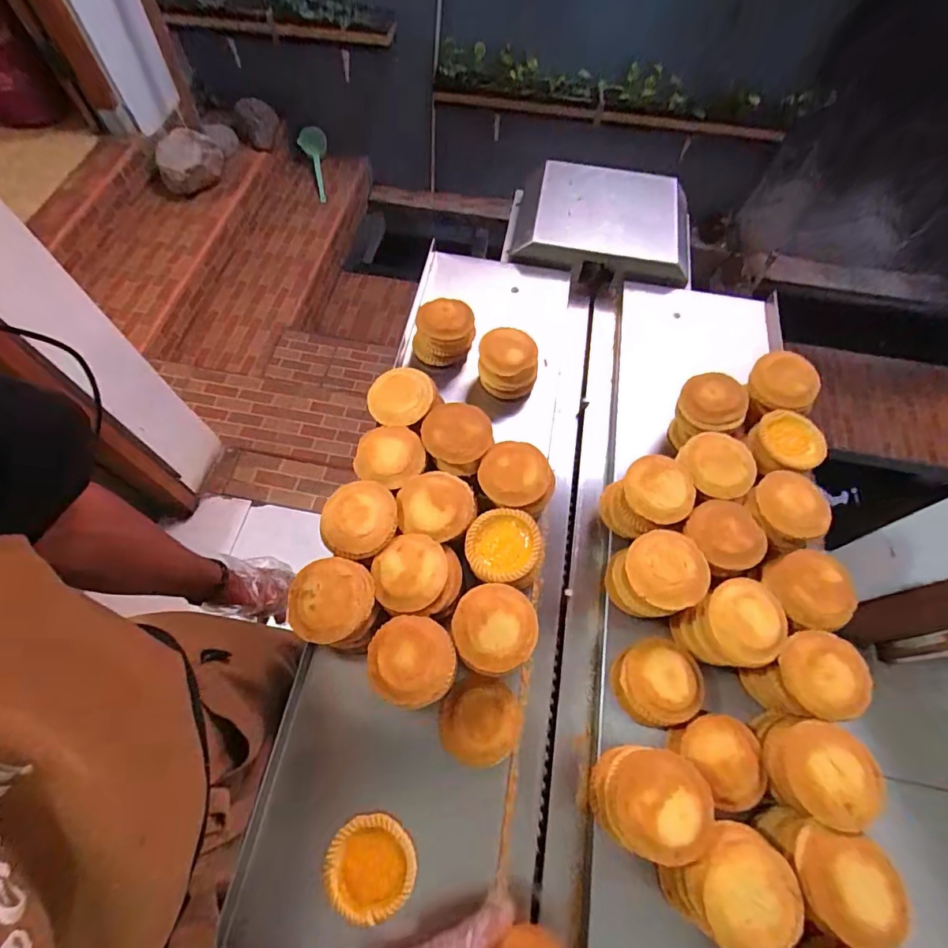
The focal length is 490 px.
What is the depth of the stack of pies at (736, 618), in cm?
46.3
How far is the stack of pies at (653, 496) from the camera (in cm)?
51.9
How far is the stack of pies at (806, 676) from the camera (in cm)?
44.3
